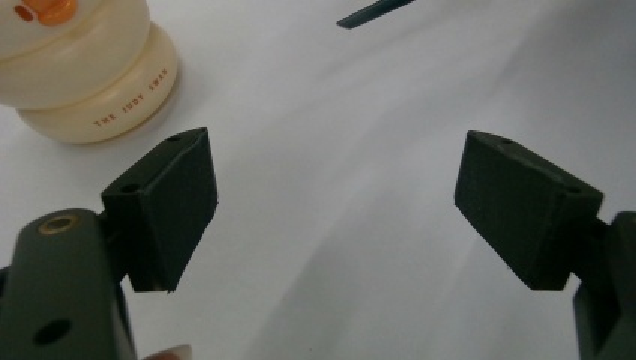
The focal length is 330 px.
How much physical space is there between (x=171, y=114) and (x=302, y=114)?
0.088 meters

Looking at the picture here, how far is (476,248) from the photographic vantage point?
0.465 feet

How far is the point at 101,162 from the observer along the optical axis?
0.662 ft

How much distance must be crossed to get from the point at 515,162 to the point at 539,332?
0.271 ft

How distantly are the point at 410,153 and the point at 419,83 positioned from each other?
0.051 meters

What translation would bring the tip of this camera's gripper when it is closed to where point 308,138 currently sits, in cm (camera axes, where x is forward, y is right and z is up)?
(7.8, -1.0, 1.9)

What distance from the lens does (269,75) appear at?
0.710 ft

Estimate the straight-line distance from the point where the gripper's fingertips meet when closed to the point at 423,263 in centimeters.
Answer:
6.8

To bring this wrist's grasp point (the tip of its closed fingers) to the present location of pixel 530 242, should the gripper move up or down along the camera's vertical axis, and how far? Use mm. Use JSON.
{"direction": "down", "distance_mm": 19}

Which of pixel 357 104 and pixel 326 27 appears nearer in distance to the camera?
pixel 357 104

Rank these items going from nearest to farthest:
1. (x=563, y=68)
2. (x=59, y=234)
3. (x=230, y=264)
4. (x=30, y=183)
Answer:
(x=59, y=234)
(x=230, y=264)
(x=563, y=68)
(x=30, y=183)

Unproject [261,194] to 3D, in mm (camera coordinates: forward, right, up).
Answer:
(172, -30, -7)

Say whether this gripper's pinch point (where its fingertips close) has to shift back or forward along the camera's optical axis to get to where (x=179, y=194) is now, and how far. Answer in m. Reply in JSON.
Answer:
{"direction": "back", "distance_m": 0.025}

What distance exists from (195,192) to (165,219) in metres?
0.017

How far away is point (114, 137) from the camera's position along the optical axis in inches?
8.06

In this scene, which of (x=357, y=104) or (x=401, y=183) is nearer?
(x=401, y=183)

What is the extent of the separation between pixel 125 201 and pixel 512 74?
203 mm

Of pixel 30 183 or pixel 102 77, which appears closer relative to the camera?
pixel 102 77

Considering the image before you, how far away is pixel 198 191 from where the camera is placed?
0.094 m

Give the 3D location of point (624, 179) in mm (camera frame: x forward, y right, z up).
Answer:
(147, 139, 0)

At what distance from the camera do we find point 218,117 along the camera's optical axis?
20.5 centimetres

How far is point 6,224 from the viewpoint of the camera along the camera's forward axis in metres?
0.190

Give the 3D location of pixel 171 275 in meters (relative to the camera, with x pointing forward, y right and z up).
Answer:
(0.079, -0.036, -0.023)

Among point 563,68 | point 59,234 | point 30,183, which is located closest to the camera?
point 59,234

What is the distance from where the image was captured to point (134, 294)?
0.155 metres

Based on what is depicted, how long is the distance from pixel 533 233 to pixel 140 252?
9.1 cm

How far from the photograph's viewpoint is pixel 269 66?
0.724 ft
